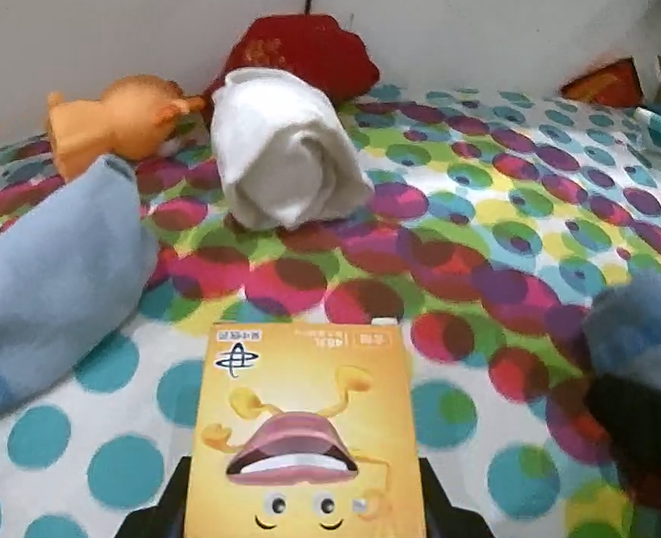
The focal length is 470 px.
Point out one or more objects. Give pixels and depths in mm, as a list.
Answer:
- rolled white sock (283,160): 168 mm
- dotted cloth (465,240): 198 mm
- yellow medicine box (302,488): 88 mm
- red pouch (302,55): 236 mm
- orange toy pig (118,120): 206 mm

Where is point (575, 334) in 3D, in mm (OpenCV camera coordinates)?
(94, 22, 163)

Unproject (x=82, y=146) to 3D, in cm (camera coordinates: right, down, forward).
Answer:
(-11.5, -6.2, 19.8)

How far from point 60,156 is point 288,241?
0.382ft

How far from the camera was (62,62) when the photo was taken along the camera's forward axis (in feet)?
0.813

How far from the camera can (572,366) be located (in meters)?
0.152

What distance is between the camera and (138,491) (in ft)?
0.376

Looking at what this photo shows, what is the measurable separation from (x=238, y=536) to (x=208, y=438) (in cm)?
2.3

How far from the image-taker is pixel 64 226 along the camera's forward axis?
133mm

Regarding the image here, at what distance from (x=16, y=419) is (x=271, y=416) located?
9.6cm

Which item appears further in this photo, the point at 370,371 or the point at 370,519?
the point at 370,371

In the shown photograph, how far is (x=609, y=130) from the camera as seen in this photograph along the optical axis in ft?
1.003

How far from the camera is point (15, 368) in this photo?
126 mm

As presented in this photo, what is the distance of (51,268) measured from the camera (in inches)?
5.08

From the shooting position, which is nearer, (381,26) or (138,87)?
(138,87)

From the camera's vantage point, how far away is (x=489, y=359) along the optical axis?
0.504 feet

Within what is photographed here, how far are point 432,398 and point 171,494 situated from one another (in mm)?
86

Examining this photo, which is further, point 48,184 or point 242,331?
point 48,184
